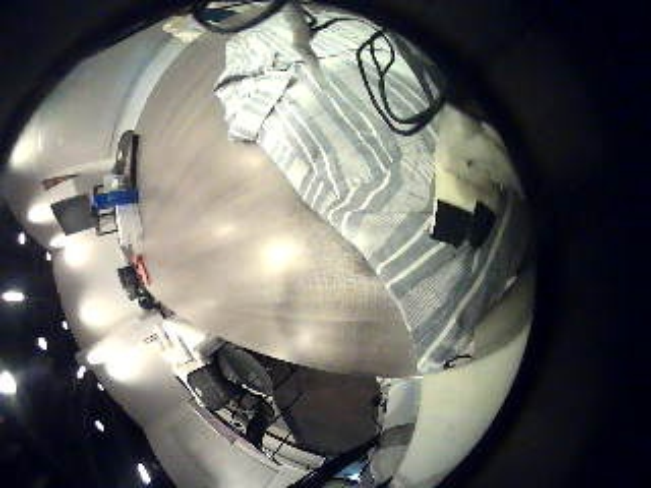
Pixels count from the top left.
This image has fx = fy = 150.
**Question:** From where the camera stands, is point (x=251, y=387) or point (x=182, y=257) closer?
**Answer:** Point (x=182, y=257).

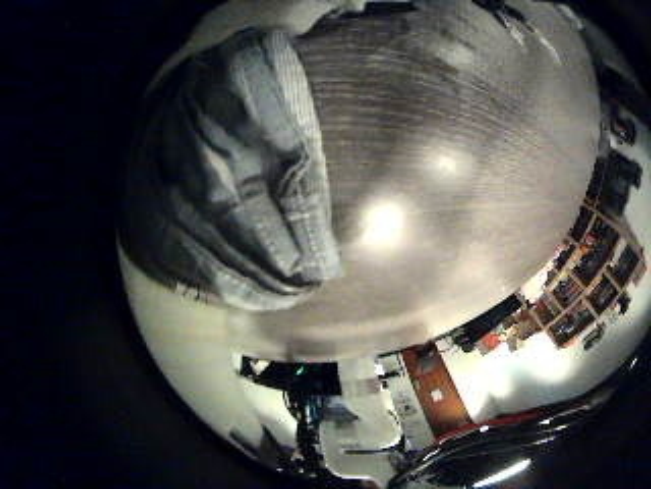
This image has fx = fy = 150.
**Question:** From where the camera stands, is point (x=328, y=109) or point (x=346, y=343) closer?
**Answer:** Point (x=328, y=109).

